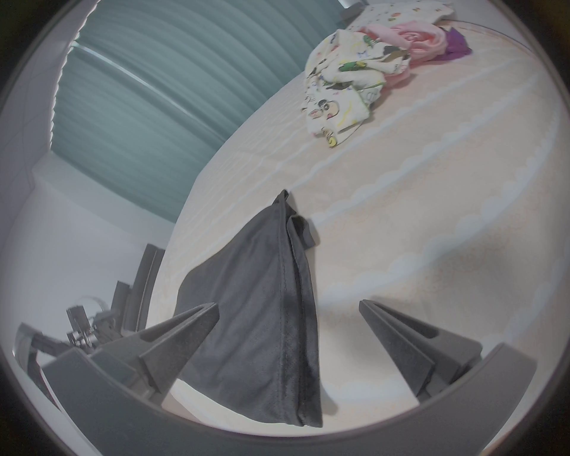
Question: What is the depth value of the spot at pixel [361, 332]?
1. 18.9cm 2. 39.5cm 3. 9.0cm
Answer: 3.

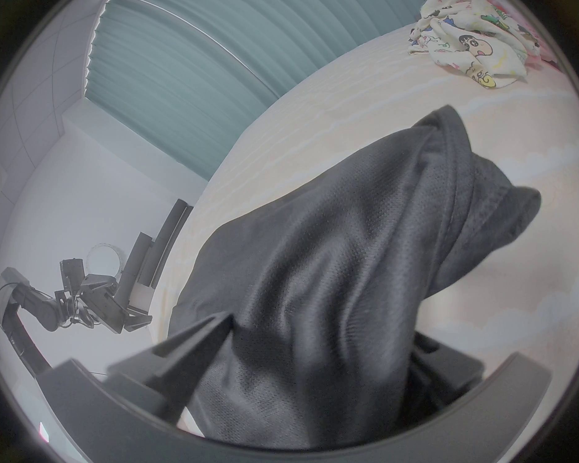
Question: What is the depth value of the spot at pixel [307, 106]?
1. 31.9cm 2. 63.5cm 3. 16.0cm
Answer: 1.

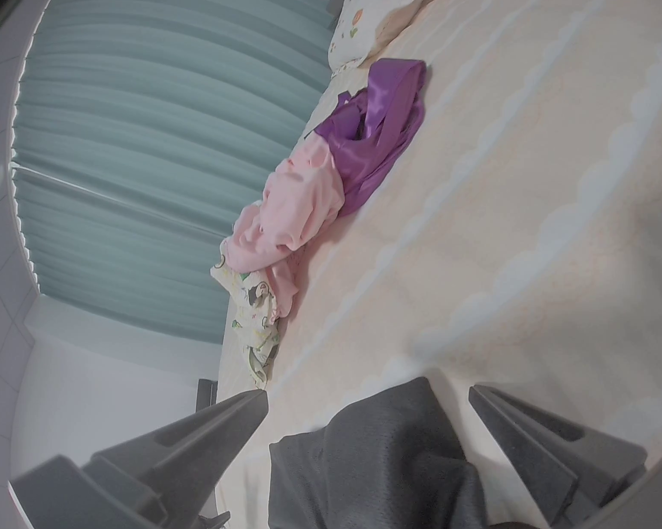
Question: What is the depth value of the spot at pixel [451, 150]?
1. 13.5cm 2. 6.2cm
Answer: 1.

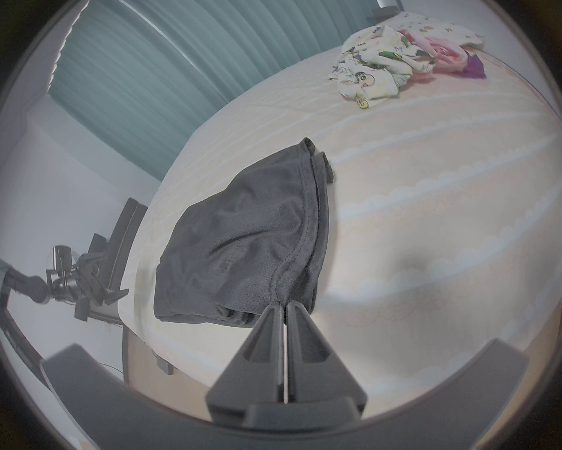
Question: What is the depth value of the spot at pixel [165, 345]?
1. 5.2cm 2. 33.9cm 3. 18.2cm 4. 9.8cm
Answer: 3.

